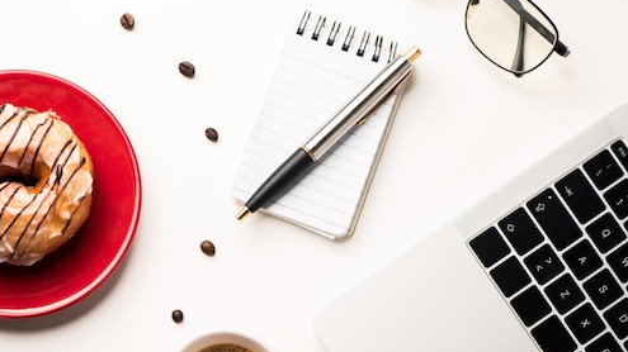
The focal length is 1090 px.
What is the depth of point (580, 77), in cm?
59.7
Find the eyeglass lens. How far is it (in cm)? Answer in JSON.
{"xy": [509, 28], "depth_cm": 59.9}
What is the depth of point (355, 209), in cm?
58.4
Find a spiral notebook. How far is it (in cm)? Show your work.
Pixel: (308, 108)
Edge pixels: (303, 224), (336, 22)
Size in pixels = √((336 − 303)² + (224 − 22)²) = 205 px
True size ≈ 11.1 cm
Distance from the camera = focal length × true size ÷ size in pixels = 1090 × 11.1 ÷ 205 = 59.0 cm
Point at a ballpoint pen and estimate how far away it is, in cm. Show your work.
Pixel: (333, 131)
Edge pixels: (237, 218), (419, 51)
Size in pixels = √((419 − 237)² + (218 − 51)²) = 247 px
True size ≈ 13.1 cm
Distance from the camera = focal length × true size ÷ size in pixels = 1090 × 13.1 ÷ 247 = 57.8 cm
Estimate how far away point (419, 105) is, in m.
0.595
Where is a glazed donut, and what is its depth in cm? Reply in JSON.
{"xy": [14, 185], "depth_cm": 55.9}
